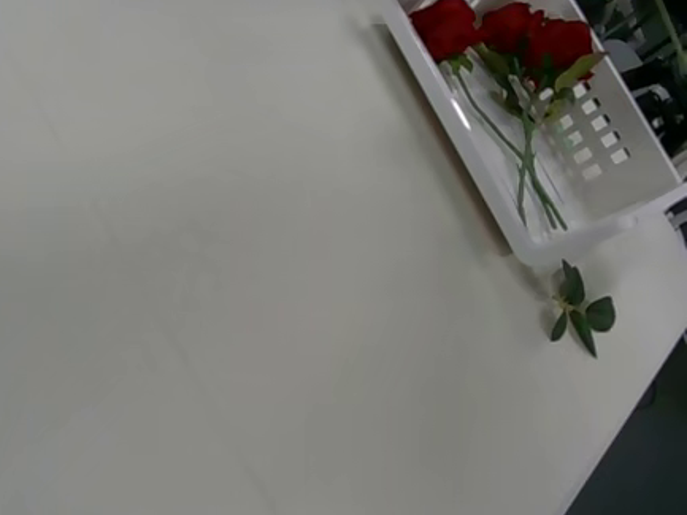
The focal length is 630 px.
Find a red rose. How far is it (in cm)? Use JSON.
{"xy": [448, 26], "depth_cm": 67.1}
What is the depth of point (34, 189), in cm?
39.6
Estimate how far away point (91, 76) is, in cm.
45.6
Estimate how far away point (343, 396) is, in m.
0.474
